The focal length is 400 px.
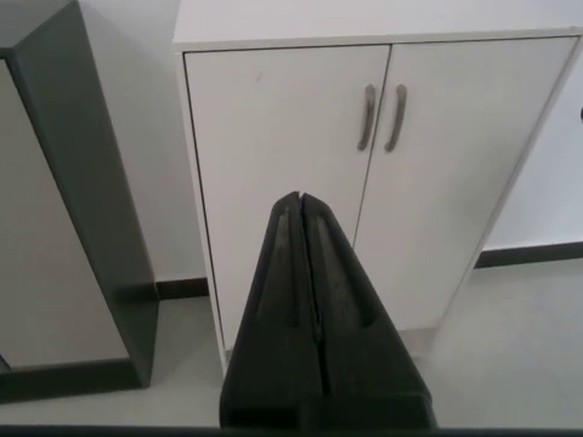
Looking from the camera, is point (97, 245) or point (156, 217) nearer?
point (97, 245)

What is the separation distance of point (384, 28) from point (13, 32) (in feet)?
1.327

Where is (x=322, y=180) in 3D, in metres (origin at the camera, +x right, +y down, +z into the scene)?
(0.039, -0.051, 0.550)

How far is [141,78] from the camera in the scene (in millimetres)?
673

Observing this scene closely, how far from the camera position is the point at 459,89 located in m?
0.496

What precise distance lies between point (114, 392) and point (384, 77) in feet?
2.689

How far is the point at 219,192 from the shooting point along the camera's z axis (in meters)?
0.527

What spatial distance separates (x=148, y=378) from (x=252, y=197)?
0.551 meters

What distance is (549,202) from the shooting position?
109.3cm

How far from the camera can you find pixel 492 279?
3.653ft

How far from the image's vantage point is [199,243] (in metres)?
0.936

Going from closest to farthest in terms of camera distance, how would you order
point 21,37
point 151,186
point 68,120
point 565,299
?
point 21,37, point 68,120, point 151,186, point 565,299

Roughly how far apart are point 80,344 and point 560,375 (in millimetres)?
1025

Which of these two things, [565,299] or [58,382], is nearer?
[58,382]

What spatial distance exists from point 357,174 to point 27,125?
1.322 feet

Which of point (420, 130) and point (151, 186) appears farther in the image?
point (151, 186)

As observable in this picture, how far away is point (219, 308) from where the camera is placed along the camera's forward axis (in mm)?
688

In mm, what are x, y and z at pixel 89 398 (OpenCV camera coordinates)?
(-436, 387, 830)

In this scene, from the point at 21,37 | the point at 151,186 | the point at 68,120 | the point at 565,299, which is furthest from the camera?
the point at 565,299

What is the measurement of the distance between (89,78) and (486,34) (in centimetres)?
54.8

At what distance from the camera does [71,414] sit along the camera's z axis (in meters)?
0.801

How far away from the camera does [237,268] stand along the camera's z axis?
63.2 centimetres

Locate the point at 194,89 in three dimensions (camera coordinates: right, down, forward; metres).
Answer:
(-0.106, -0.140, 0.432)
